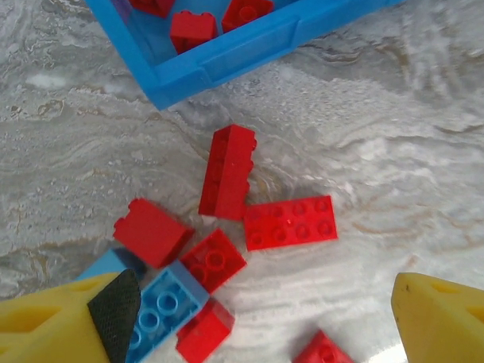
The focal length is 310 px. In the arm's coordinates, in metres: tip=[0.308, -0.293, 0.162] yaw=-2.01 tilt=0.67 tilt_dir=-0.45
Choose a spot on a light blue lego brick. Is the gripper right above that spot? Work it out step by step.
Light blue lego brick: pixel (173, 297)
Spot straight below the gripper: (260, 263)
Gap right in the picture: about -0.052 m
Gap up in the picture: about -0.018 m
Picture right, in the arm's axes = (cos(yaw), sin(yaw)) = (cos(-2.01), sin(-2.01)) = (-0.425, -0.905)
Picture up, in the arm's axes = (-sin(yaw), cos(yaw)) = (0.905, -0.425)
Move = gap right * picture right + gap up * picture up = -0.052 * (-0.425, -0.905) + (-0.018) * (0.905, -0.425) = (0.006, 0.055) m
New position = tip + move = (0.308, -0.293) + (0.006, 0.055) = (0.314, -0.238) m
Distance to move = sqrt(0.006^2 + 0.055^2) = 0.055 m
Lined up (within 0.02 m)? 0.055 >= 0.02, so no
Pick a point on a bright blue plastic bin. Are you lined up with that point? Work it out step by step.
Bright blue plastic bin: pixel (311, 9)
Spot straight below the gripper: (260, 263)
Gap right in the picture: about 0.034 m
Gap up in the picture: about 0.166 m
Picture right, in the arm's axes = (cos(yaw), sin(yaw)) = (cos(-2.01), sin(-2.01)) = (-0.425, -0.905)
Picture up, in the arm's axes = (-sin(yaw), cos(yaw)) = (0.905, -0.425)
Move = gap right * picture right + gap up * picture up = 0.034 * (-0.425, -0.905) + 0.166 * (0.905, -0.425) = (0.136, -0.101) m
New position = tip + move = (0.308, -0.293) + (0.136, -0.101) = (0.444, -0.394) m
Distance to move = sqrt(0.136^2 + (-0.101)^2) = 0.169 m
Lined up (within 0.02 m)? 0.169 >= 0.02, so no
